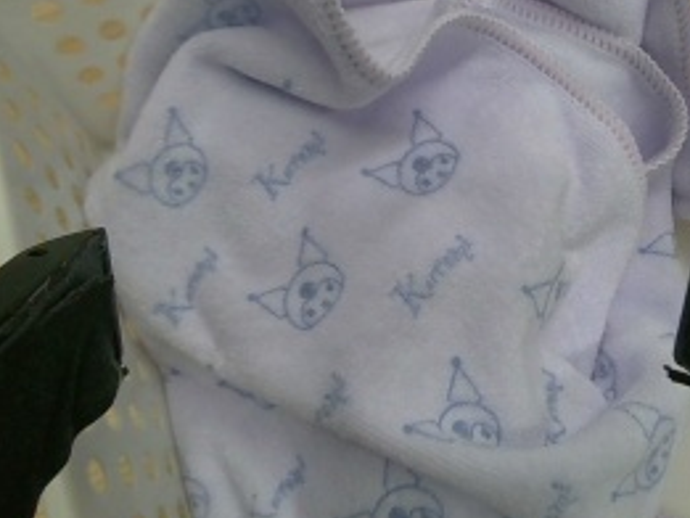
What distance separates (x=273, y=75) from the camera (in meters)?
0.17

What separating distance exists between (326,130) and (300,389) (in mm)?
79

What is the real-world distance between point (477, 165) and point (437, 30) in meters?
0.04

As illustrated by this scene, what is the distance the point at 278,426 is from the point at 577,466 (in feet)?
0.27

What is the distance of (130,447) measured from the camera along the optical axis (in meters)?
0.16

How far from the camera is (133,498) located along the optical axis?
147 mm

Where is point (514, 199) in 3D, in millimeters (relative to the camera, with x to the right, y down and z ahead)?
(47, -17, 161)

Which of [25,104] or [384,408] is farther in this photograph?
[25,104]

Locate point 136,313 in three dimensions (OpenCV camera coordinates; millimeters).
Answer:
(-64, 17, 175)

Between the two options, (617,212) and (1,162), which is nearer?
(1,162)

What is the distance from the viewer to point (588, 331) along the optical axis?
6.93 inches

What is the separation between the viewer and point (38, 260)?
7.7 centimetres

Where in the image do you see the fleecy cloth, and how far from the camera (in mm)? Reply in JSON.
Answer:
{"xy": [374, 268], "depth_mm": 158}

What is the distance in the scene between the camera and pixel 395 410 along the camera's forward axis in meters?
0.14

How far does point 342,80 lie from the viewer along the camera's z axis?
0.16 metres

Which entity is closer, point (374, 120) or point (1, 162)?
point (1, 162)

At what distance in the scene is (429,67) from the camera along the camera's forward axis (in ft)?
0.57

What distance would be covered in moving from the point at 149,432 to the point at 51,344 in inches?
4.34
